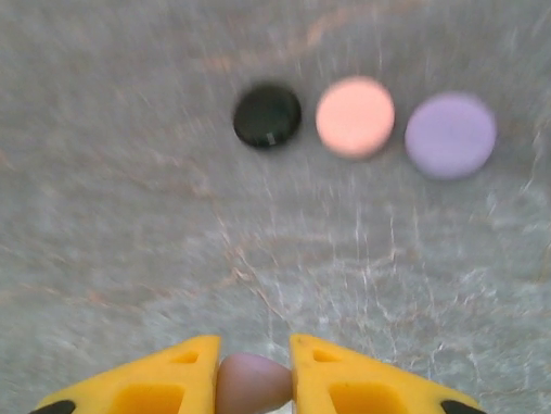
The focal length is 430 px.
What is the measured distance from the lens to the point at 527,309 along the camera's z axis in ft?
0.791

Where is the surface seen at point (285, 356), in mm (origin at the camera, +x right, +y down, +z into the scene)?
(6, 96, 277)

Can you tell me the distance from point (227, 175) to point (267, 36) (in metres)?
0.110

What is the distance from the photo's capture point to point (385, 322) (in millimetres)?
262

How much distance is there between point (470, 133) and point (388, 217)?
0.068 metres

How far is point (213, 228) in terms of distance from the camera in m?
0.306

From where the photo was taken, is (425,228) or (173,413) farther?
(425,228)

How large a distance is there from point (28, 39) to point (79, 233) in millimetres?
211

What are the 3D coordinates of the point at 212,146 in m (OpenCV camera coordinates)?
(-0.048, -0.046, 0.317)

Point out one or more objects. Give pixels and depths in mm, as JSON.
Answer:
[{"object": "lilac disc", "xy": [450, 134], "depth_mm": 249}, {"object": "pink disc", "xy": [355, 116], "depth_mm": 268}, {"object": "pink earbud", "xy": [254, 383], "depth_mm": 85}, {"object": "black disc", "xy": [267, 115], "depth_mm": 285}]

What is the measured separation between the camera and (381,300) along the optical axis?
26.5cm

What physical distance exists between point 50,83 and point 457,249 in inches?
14.49

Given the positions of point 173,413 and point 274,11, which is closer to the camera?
point 173,413

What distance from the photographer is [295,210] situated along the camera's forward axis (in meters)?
0.290

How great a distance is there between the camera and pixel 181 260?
1.017 ft

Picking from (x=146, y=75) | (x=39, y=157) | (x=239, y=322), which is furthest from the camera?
(x=39, y=157)

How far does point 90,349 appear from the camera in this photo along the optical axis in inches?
12.69

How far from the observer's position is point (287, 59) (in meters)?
0.309
